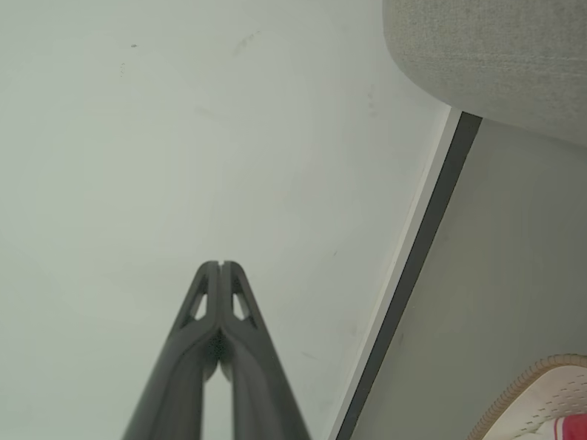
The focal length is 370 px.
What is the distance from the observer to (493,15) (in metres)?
0.239

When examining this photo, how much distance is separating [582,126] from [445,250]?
1.855 feet

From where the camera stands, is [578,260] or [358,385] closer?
[578,260]

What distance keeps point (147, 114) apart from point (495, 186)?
23.35 inches

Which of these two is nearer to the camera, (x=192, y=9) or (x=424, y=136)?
(x=192, y=9)

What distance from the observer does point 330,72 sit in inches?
24.46

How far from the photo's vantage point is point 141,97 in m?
0.560

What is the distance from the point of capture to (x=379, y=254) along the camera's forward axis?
0.799m

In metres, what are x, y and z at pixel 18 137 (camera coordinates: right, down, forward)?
(-0.450, -0.140, 0.531)

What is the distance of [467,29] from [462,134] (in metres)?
0.491

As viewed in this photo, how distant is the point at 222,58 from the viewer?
1.867ft

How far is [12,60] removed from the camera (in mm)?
489

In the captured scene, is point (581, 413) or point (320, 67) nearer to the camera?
point (581, 413)

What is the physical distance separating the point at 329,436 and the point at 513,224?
0.762m

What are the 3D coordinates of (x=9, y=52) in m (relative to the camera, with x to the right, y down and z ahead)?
(-0.422, -0.255, 0.484)

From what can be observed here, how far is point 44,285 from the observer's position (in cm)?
64.2

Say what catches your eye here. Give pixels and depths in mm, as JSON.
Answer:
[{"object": "basket", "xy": [522, 404], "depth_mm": 437}]

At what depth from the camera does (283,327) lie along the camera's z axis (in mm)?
824
